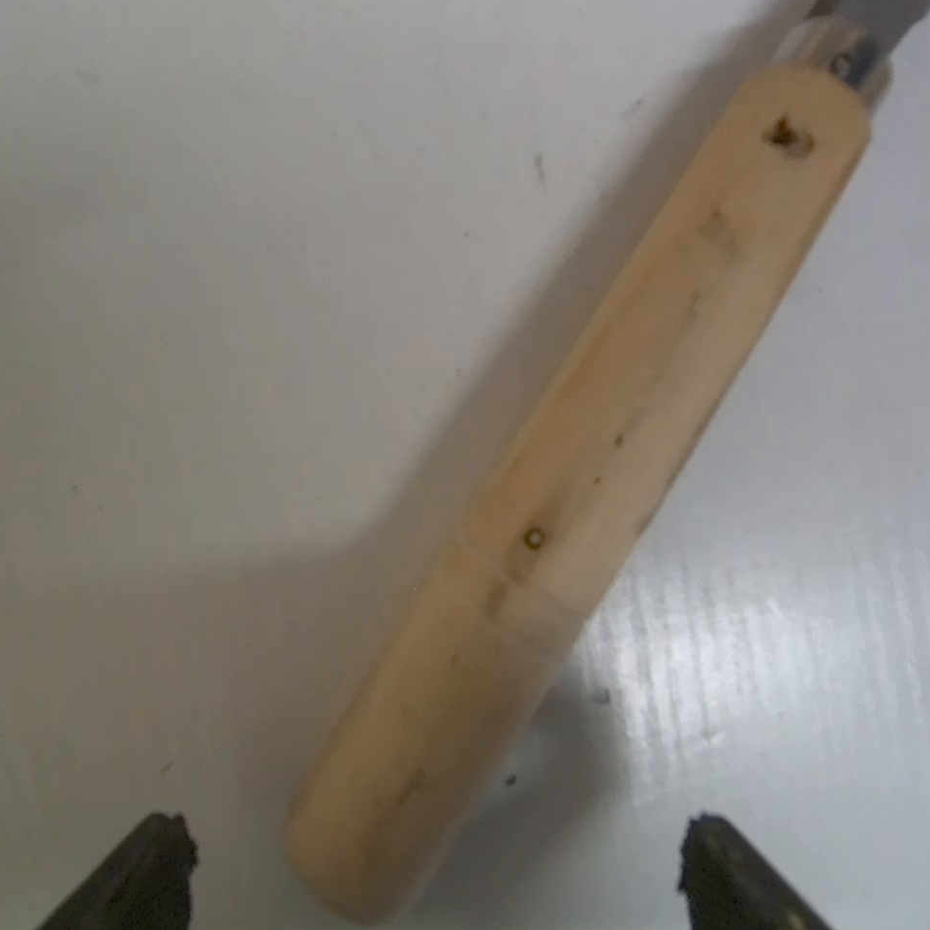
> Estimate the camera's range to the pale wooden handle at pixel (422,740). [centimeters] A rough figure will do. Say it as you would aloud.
nine centimetres
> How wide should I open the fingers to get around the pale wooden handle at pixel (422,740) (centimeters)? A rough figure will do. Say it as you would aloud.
two centimetres
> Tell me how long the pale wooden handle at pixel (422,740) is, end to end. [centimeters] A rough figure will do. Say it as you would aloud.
thirteen centimetres
